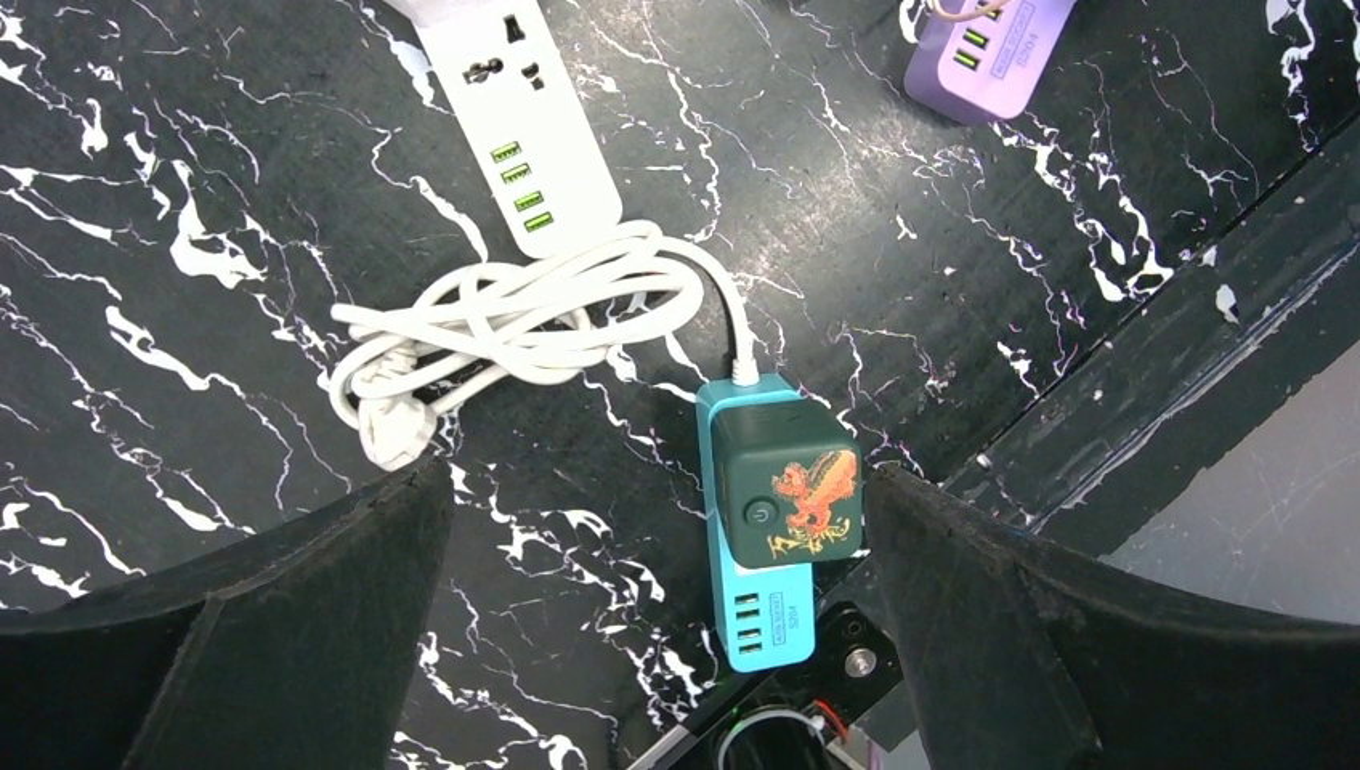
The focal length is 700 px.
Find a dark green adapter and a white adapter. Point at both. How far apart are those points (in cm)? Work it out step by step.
Dark green adapter: at (786, 453), depth ≈ 28.0 cm
White adapter: at (488, 44), depth ≈ 27.6 cm
Gap in the image plane ≈ 20.3 cm
Depth gap = 28.0 - 27.6 = 0.4 cm
Straight-line distance = sqrt(gap in the image plane^2 + depth gap^2) = sqrt(20.3^2 + 0.4^2) = 20.3 cm
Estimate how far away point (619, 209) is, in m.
0.302
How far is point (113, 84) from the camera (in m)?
0.286
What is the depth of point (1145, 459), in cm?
41.8
